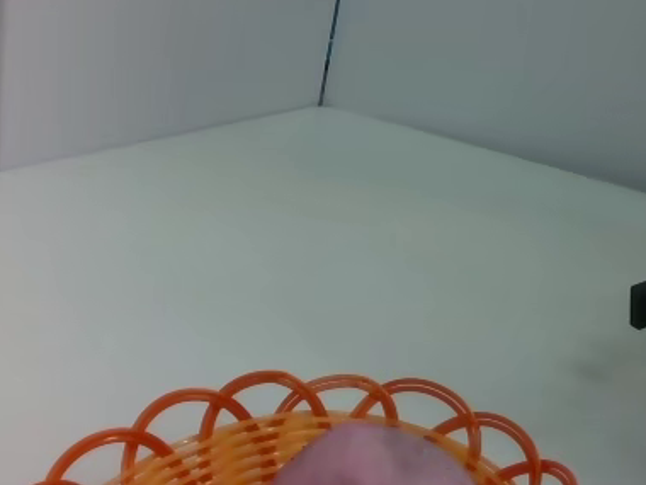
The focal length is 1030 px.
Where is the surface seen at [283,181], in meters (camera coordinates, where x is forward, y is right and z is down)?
(0.661, -0.025, -0.039)

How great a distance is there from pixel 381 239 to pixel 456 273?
0.177 ft

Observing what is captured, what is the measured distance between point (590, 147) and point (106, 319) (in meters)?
0.519

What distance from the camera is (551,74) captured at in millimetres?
831

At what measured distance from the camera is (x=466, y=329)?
0.491 metres

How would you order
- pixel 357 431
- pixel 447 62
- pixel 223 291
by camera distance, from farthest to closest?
pixel 447 62 > pixel 223 291 > pixel 357 431

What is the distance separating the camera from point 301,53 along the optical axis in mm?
835

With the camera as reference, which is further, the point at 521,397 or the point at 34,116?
the point at 34,116

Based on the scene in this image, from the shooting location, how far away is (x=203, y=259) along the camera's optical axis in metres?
0.512

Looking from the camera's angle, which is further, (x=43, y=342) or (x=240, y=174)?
(x=240, y=174)

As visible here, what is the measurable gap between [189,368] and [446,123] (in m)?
0.512

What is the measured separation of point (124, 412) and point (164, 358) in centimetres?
4.6

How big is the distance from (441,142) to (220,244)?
35.2cm

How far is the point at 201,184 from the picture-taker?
2.053ft

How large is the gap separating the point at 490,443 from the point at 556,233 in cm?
29.7

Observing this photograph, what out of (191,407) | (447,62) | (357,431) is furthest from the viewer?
(447,62)

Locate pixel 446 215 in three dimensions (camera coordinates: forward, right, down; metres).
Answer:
(0.658, 0.079, -0.017)

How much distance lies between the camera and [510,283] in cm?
56.1

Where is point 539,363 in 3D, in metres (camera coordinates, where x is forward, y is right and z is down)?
(0.468, 0.099, 0.055)

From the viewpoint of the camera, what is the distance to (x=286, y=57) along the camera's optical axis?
2.672ft

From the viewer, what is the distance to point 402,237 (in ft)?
1.973

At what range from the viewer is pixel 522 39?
83.1 cm
